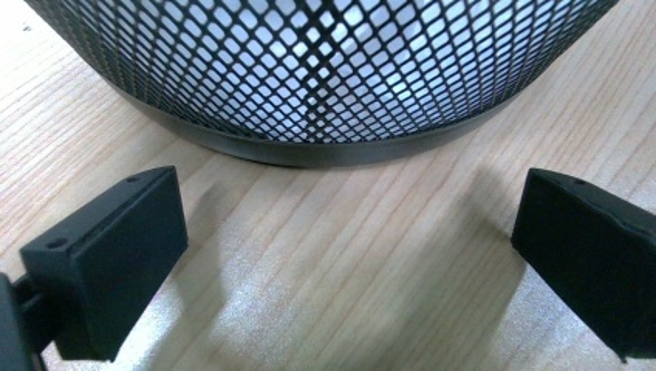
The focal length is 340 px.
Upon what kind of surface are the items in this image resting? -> They are resting on a light-coloured surface with a wood-grain pattern.
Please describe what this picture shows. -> The picture shows the lower part of a black mesh object with a solid rim resting on a light wood-grain surface, with two dark gripper fingers visible at the left and right edges.
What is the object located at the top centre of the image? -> It is a black mesh object, resembling a basket or wire container, with a solid dark rim.
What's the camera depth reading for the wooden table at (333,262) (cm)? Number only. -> 10.3
